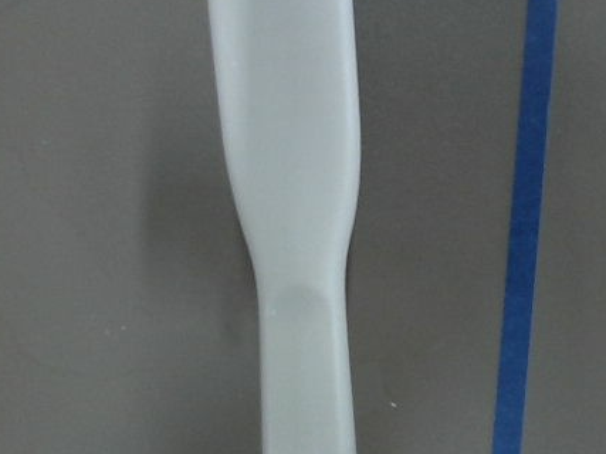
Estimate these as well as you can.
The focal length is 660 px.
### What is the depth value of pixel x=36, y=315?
9.4 inches

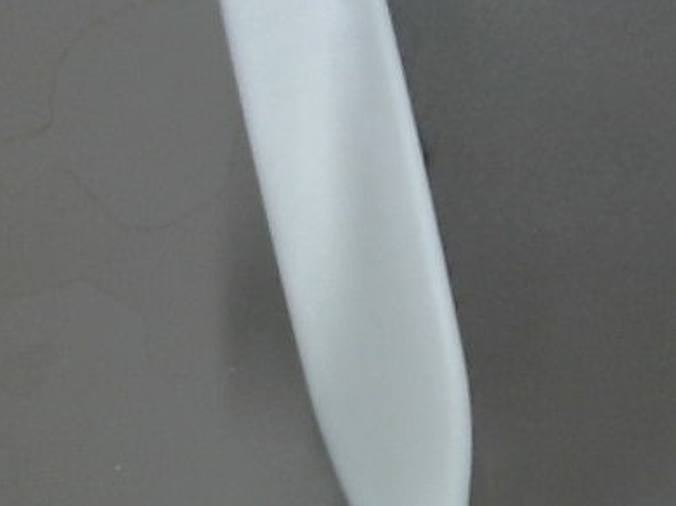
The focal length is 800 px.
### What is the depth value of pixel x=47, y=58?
10.2 inches

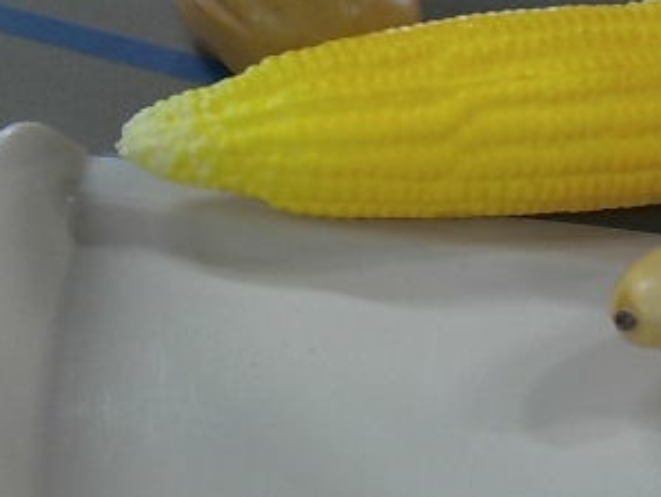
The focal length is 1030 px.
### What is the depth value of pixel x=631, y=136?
9.3 inches

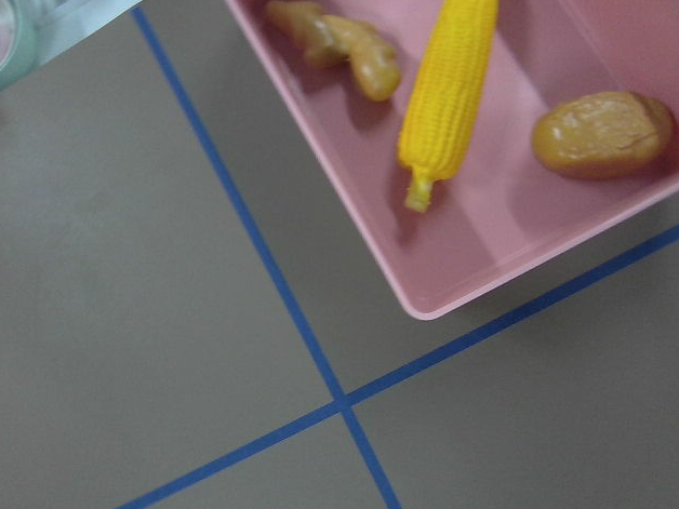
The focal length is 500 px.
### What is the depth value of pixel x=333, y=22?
15.8 inches

